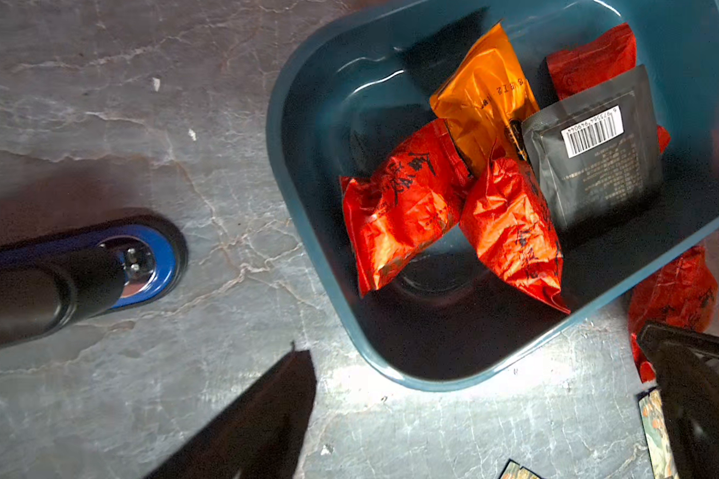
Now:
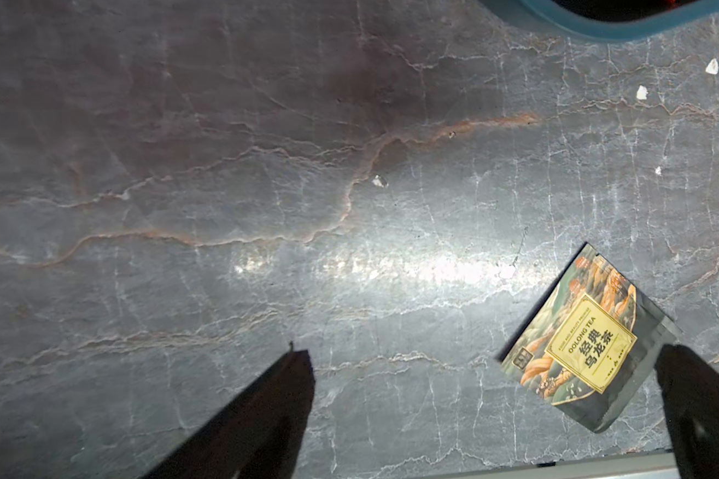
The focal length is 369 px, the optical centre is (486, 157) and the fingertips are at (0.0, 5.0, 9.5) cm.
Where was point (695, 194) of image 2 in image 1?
[602, 396]
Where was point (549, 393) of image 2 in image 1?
out of view
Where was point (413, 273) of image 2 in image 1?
out of view
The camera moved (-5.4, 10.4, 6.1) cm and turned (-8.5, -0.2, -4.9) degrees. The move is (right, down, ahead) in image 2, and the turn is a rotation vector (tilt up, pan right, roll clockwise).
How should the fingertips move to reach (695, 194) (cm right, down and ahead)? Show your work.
Match in image 1: (602, 396)
Lens distortion: small, but non-square pixels can throw off triangulation
Depth ≈ 22.2 cm
Right of the camera = (x − centre x) × depth / focal length = (695 − 486) × 22.2 / 369 = 12.6 cm
Down from the camera = (y − centre y) × depth / focal length = (194 − 157) × 22.2 / 369 = 2.2 cm
Offset = (right, down, depth) − fingertips = (12.6, 2.2, 22.2) − (0.0, 5.0, 9.5) = (12.6, -2.8, 12.7) cm
If I closed now, would that point be between the fingertips? no
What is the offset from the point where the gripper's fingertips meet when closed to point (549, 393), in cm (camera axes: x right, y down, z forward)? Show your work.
Match in image 1: out of view, so can't triangulate
Depth ≈ 21.1 cm
Right of the camera ≈ 3.6 cm
Down from the camera ≈ 12.6 cm
Offset = (right, down, depth) − fingertips = (3.6, 12.6, 21.1) − (0.0, 5.0, 9.5) = (3.6, 7.6, 11.6) cm
If I closed now, would that point be between the fingertips? no
